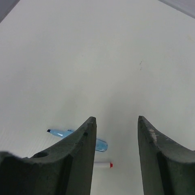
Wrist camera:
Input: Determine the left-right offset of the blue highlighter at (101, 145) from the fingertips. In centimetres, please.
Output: Left 3.3 centimetres.
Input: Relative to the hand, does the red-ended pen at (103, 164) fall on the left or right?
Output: Left.
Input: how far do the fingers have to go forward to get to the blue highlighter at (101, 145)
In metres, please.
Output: 0.066 metres.
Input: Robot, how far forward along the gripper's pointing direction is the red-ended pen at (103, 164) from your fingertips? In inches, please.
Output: 1.4 inches.
